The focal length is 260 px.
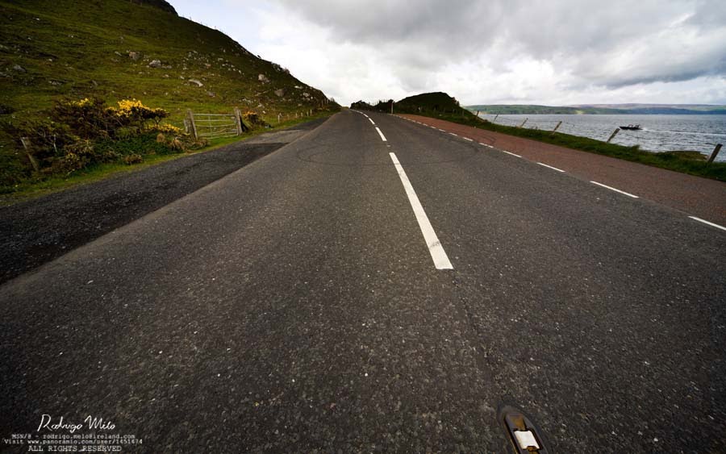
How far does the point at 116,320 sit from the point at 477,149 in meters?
11.0

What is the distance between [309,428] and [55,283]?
3.03 metres

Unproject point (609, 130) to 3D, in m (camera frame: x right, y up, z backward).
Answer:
(65.43, 25.70, -68.19)

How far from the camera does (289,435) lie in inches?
52.8

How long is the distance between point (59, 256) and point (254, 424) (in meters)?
3.45

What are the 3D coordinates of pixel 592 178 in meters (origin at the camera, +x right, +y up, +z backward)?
(5.91, 1.25, -6.61)

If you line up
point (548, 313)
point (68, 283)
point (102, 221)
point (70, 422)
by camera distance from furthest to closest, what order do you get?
point (102, 221) → point (68, 283) → point (548, 313) → point (70, 422)

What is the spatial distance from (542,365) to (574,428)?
1.23ft

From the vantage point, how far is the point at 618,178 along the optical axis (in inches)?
271

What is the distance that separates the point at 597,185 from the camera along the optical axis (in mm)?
5934

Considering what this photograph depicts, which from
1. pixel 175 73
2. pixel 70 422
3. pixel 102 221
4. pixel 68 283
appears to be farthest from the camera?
pixel 175 73

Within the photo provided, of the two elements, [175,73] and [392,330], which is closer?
[392,330]

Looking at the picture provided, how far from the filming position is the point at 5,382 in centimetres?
160

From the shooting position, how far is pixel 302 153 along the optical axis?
8.62 m

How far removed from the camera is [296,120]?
2575cm

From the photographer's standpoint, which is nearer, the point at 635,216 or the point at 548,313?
the point at 548,313

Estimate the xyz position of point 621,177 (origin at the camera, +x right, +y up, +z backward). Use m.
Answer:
(7.07, 1.35, -7.02)

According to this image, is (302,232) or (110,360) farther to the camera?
(302,232)

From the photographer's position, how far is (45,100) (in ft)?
55.7

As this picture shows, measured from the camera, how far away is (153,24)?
167 ft

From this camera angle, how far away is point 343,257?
288 cm

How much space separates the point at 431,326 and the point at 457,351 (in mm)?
266

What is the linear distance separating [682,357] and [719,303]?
3.87 ft
